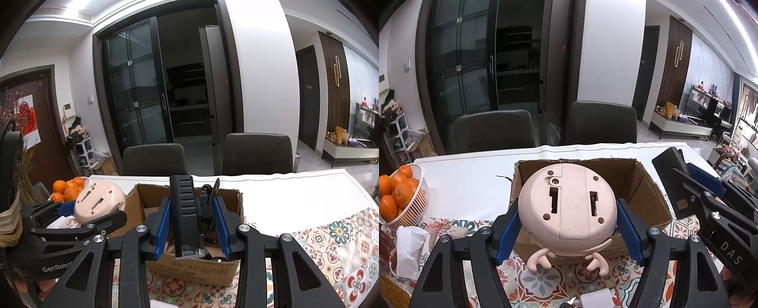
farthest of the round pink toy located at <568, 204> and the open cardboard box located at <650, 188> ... the open cardboard box
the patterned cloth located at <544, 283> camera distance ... 0.204 m
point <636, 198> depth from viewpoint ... 0.280 m
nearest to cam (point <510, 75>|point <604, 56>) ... point <604, 56>
